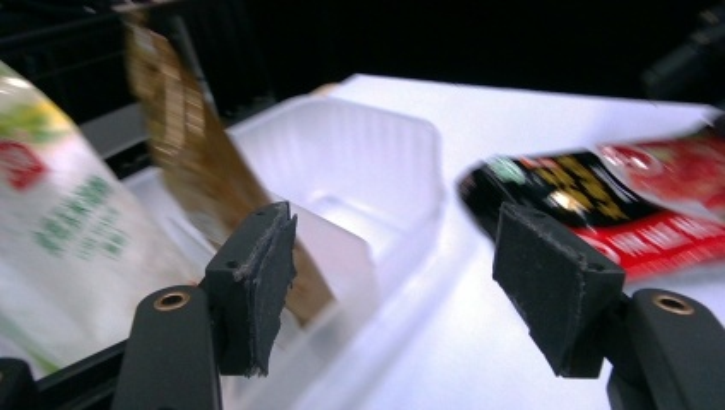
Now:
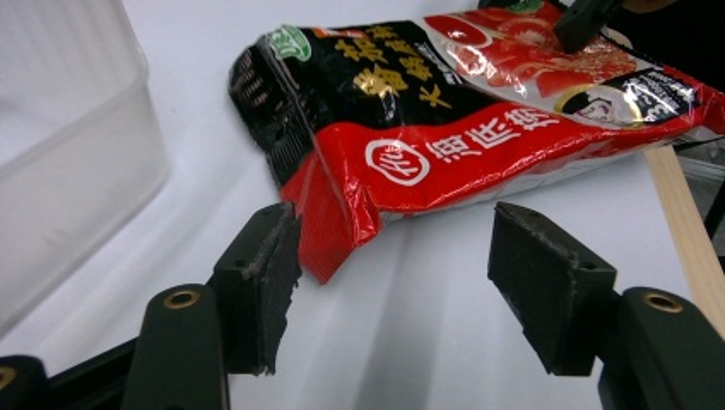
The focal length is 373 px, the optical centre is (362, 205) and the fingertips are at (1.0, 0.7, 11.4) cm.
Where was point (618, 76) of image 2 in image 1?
out of view
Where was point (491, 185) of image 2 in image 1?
[662, 268]
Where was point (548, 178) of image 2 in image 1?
[713, 268]
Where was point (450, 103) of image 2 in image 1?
[628, 215]
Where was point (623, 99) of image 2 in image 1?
out of view
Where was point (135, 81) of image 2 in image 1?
[433, 204]
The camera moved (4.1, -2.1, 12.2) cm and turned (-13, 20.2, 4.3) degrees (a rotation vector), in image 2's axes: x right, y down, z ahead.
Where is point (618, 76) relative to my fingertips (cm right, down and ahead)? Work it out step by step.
In image 1: out of view, so can't triangulate
Depth ≈ 18.6 cm
Right of the camera ≈ 12.9 cm
Down from the camera ≈ -6.5 cm
From the fingertips = (right, down, depth) − fingertips = (12.9, -6.5, 18.6) − (1.0, 0.7, 11.4) = (11.9, -7.2, 7.2) cm
Would the fingertips close on that exact spot? no
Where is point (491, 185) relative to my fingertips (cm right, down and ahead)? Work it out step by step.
In image 1: (662, 268)
Lens distortion: small
Corrected for the turn = (662, 268) rotated by (13, -20.2, -4.3) degrees = (487, 164)
Parallax in y = 164 − 185 = -21 px
Pixels from centre = 164 − 205 = -41 px
Depth = (focal length × move down − pixels from centre × move ahead) ÷ parallax = (373 × (-2.1) − (-41) × 12.2) ÷ (-21) = (-783.3 − (-500.2)) ÷ (-21) = -283.1 ÷ (-21) = 13.5 cm
Right of the camera = (x − centre x) × depth ÷ focal length = (491 − 362) × 13.5 ÷ 373 = 4.7 cm
Down from the camera = (y − centre y) × depth ÷ focal length = (185 − 205) × 13.5 ÷ 373 = -0.7 cm
From the fingertips = (right, down, depth) − fingertips = (4.7, -0.7, 13.5) − (1.0, 0.7, 11.4) = (3.7, -1.4, 2.1) cm
Would the fingertips close on that exact spot? no
